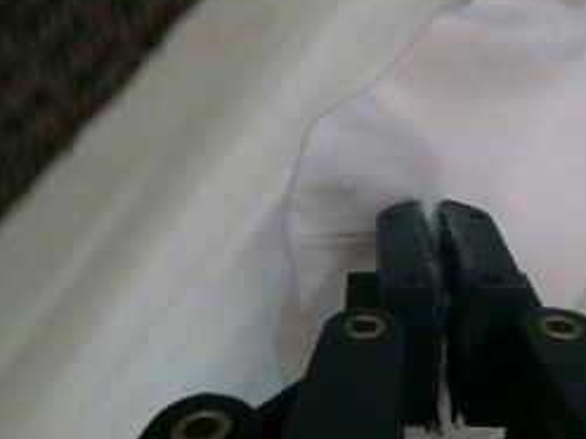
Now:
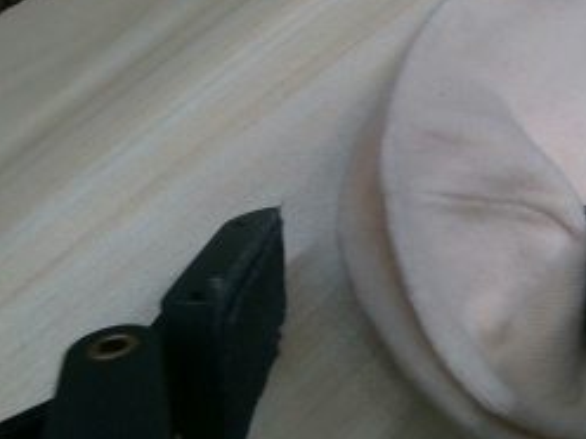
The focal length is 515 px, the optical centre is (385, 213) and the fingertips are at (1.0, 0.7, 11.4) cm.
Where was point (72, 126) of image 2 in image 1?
[72, 303]
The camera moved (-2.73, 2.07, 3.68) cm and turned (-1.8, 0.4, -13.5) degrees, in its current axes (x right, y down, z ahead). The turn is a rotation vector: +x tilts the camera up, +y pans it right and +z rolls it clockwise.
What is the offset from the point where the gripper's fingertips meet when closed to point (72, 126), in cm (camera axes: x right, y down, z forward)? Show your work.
In image 1: (72, 303)
Lens distortion: small
Corrected for the turn = (72, 303) rotated by (1.8, -0.4, 13.5) degrees = (57, 211)
Parallax in y = 211 − 126 = 85 px
Pixels from centre = 211 − 213 = -2 px
Depth = (focal length × move down − pixels from centre × move ahead) ÷ parallax = (515 × 2.07 − (-2) × 3.68) ÷ 85 = (1066.05 − (-7.36)) ÷ 85 = 1073.41 ÷ 85 = 12.6 cm
Right of the camera = (x − centre x) × depth ÷ focal length = (72 − 385) × 12.6 ÷ 515 = -7.7 cm
Down from the camera = (y − centre y) × depth ÷ focal length = (126 − 213) × 12.6 ÷ 515 = -2.1 cm
From the fingertips = (right, down, depth) − fingertips = (-7.7, -2.1, 12.6) − (1.0, 0.7, 11.4) = (-8.7, -2.8, 1.2) cm
If I closed now, would that point be between the fingertips? no
